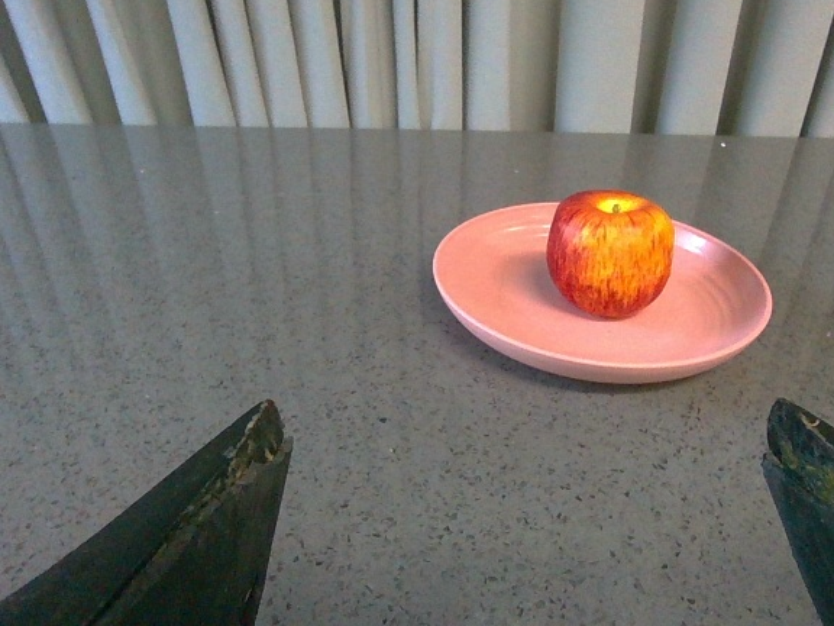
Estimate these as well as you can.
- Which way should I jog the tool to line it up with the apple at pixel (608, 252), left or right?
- Right for the apple at pixel (608, 252).
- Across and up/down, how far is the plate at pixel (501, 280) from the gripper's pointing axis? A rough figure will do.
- Go 2 cm to the right and 11 cm down.
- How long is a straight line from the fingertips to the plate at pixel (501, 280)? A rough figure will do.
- Estimated at 27 cm.
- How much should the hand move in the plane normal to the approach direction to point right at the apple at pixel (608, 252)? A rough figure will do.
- Aligning the claw with the apple at pixel (608, 252) in the end effector's frame takes 7 cm to the right and 7 cm down.
